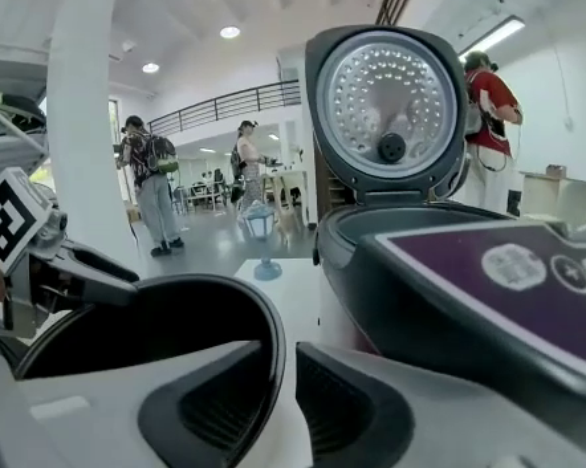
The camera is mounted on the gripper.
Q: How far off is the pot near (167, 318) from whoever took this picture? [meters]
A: 0.162 meters
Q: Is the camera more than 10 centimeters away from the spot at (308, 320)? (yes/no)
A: Yes
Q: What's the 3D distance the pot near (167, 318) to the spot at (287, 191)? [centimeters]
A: 228.9 centimeters
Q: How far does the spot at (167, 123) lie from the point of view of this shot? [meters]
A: 5.142 meters
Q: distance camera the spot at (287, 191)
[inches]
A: 93.4 inches
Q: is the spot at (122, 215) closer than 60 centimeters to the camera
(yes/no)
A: No
